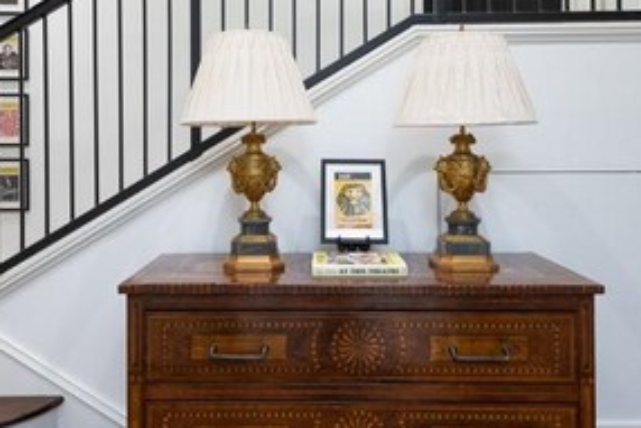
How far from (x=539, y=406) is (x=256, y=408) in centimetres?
76

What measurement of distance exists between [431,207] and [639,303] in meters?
0.83

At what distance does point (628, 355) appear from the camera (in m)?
2.44

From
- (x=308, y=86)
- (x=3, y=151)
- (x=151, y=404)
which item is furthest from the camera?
(x=3, y=151)

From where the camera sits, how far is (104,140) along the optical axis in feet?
10.9

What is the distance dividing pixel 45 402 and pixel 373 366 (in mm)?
1242

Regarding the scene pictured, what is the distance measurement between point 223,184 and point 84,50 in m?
1.51

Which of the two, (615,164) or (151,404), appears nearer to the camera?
(151,404)

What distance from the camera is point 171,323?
176 cm

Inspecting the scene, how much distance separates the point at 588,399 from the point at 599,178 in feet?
2.92

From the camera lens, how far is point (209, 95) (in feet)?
5.87

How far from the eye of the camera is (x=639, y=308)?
7.95ft

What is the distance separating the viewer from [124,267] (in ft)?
7.55

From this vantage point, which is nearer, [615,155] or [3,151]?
[615,155]

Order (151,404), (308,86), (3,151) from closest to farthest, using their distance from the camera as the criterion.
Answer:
(151,404)
(308,86)
(3,151)

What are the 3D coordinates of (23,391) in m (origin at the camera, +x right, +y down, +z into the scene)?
(-1.09, 0.64, 2.32)

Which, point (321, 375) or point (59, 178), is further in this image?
point (59, 178)

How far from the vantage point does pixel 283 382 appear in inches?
70.6

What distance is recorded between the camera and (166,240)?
2309mm

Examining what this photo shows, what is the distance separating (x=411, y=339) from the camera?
180 cm

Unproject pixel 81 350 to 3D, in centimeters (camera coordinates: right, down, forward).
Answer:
(-88, 50, 234)

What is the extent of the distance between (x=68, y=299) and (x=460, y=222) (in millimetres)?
1411

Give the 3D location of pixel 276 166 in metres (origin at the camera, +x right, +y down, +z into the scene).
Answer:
(-0.14, -0.15, 2.02)
